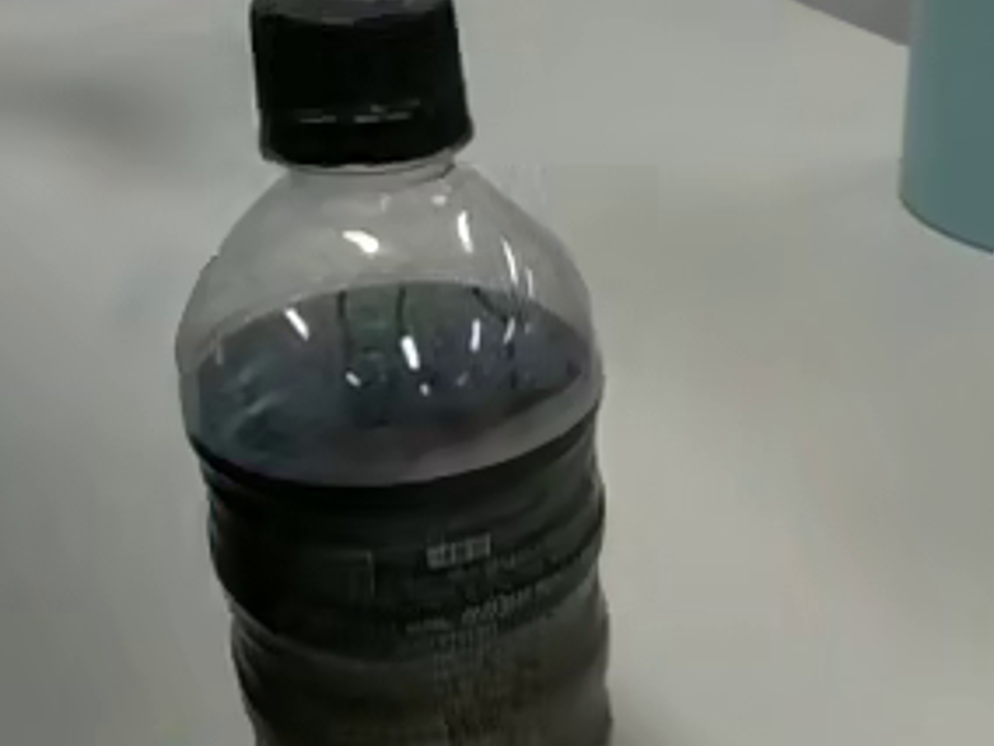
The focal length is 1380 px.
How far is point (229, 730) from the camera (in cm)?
32.5
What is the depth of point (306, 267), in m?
0.205
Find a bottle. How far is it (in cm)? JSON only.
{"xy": [390, 415], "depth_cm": 20.2}
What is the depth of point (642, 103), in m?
0.749
